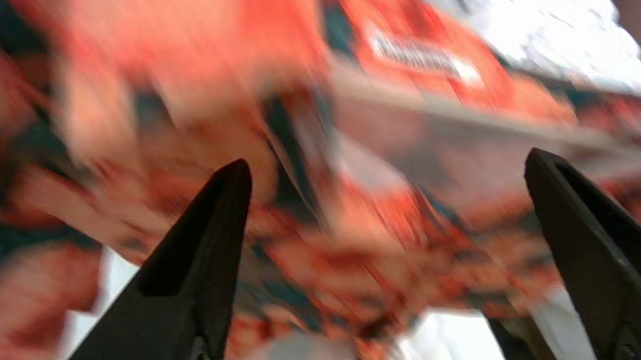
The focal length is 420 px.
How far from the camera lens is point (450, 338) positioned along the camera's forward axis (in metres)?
0.686

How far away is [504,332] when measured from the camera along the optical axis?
1.396 m

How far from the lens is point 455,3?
1.428 metres

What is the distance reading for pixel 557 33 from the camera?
1.280 m

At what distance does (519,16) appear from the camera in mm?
1287

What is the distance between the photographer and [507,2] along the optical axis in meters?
1.351

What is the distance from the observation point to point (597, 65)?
1.276 metres

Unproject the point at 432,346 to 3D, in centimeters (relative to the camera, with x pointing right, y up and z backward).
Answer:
(18.5, -27.6, -66.4)

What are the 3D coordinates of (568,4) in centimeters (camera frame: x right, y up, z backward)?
(93.5, 66.4, -148.2)

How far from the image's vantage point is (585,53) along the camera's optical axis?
51.83 inches

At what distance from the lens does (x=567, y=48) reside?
4.168 feet
